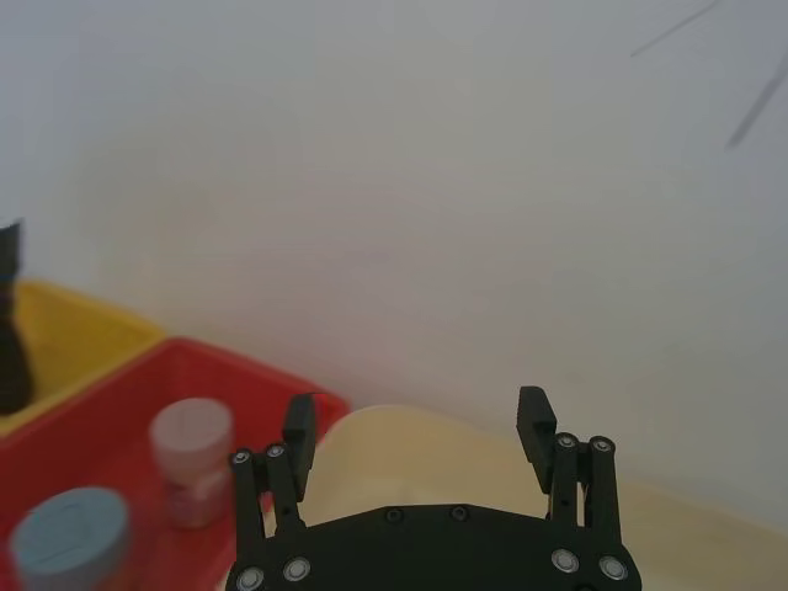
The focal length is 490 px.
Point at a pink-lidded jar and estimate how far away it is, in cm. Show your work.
Pixel: (192, 434)
Edges: (191, 398), (191, 527)
Size in the image = 527 - 398 = 129 px
Real size ≈ 8.9 cm
Distance = focal length * real size / size in the image = 490 * 8.9 / 129 = 33.8 cm
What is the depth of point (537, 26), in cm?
30.5
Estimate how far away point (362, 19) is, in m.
0.340
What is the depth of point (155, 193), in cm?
46.7
